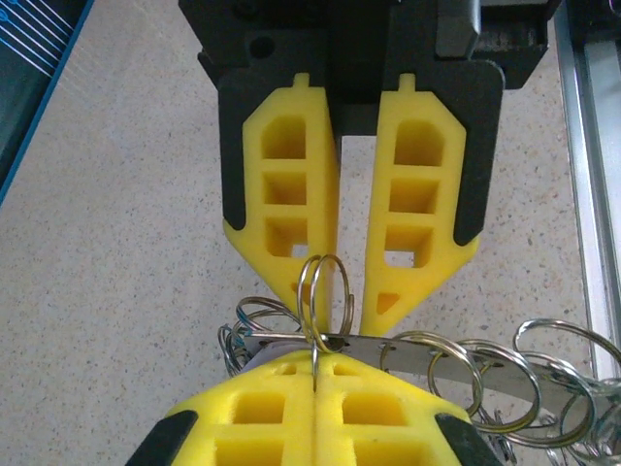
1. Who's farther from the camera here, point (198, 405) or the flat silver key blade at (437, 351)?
the flat silver key blade at (437, 351)
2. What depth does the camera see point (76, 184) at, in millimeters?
501 mm
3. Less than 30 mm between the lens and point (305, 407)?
no
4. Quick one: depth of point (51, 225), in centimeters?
48.8 cm
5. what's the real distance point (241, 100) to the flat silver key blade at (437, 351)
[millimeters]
82 mm
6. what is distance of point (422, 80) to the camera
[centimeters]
8.2 cm
